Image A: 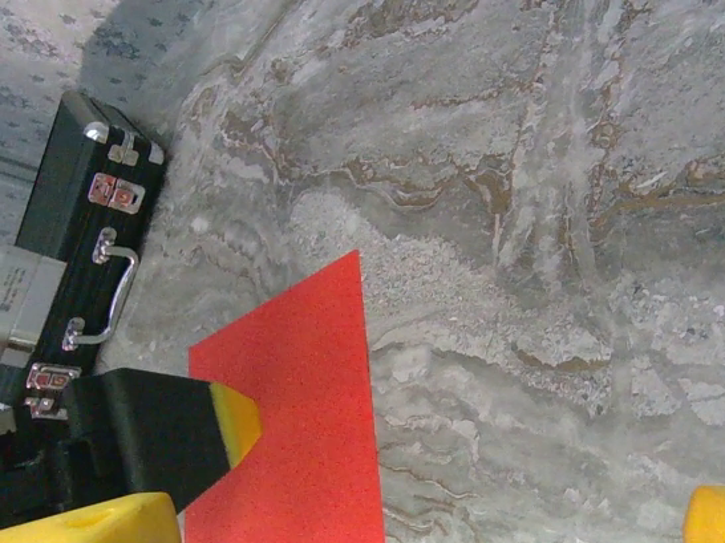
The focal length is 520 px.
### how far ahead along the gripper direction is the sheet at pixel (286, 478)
153mm

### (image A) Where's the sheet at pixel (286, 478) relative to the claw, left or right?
left

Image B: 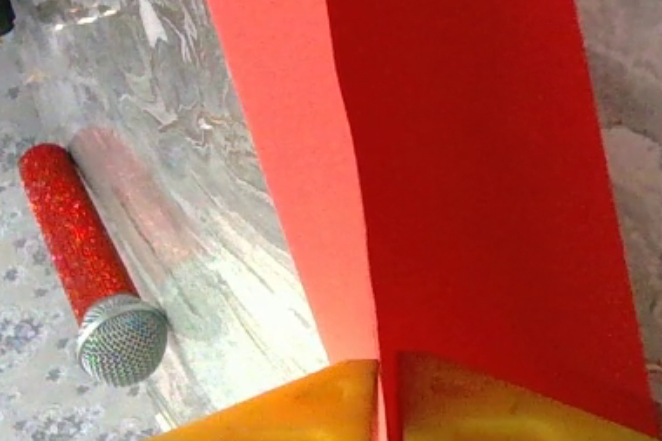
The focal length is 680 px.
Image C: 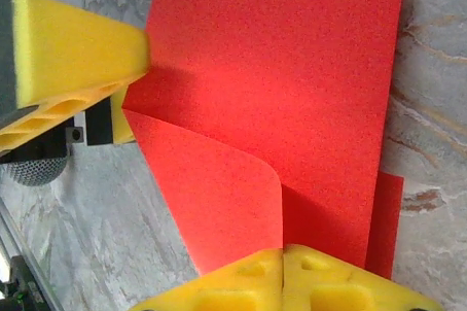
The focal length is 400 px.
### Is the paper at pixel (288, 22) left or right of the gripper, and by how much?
3mm right

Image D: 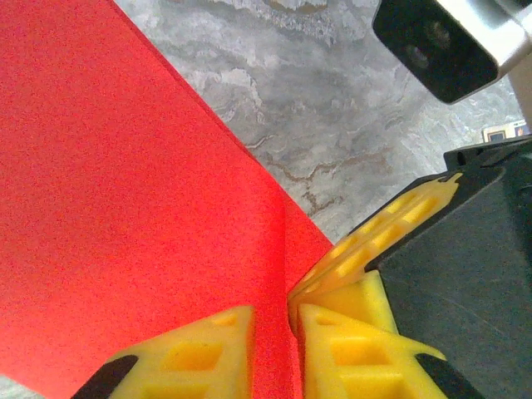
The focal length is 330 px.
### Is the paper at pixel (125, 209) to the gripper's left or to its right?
left

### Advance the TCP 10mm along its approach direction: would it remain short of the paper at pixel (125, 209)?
yes

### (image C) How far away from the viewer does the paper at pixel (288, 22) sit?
151mm

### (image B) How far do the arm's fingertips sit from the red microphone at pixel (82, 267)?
392mm

